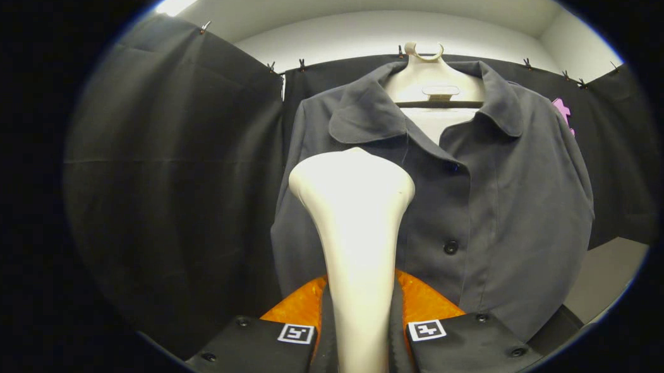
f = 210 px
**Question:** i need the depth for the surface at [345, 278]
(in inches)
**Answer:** 4.1

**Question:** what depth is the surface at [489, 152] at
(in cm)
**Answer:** 17.9

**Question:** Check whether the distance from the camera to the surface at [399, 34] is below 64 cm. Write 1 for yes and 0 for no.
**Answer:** 0

